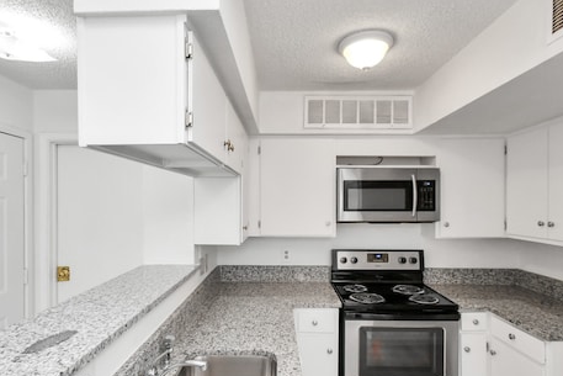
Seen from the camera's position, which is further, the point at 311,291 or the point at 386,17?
the point at 311,291

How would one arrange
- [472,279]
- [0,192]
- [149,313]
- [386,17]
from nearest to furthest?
[149,313] → [386,17] → [0,192] → [472,279]

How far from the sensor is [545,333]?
1.73 meters

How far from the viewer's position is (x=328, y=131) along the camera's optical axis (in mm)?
2439

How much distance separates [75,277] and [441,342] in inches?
103

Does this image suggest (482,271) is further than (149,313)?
Yes

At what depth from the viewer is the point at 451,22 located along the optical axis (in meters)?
1.59

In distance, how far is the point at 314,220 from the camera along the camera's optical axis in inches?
96.8

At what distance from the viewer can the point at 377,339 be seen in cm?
208

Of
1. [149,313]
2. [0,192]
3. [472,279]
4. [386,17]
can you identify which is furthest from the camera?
[472,279]

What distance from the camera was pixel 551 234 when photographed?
205 centimetres

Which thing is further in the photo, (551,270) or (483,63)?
(551,270)

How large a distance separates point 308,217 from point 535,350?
151cm

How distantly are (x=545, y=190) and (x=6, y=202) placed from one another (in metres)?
3.50

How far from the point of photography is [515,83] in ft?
4.94

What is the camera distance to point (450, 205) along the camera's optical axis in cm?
248

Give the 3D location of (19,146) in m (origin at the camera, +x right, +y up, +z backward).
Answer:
(-1.83, 0.29, -2.26)

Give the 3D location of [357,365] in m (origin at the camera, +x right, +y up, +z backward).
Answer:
(0.49, -1.14, -2.06)

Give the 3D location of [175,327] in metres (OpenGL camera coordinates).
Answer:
(-0.49, -0.65, -1.48)

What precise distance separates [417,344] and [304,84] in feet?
6.15

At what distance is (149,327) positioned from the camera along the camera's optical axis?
124 centimetres

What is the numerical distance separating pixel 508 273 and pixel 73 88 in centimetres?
366

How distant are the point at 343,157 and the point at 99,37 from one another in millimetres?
1990
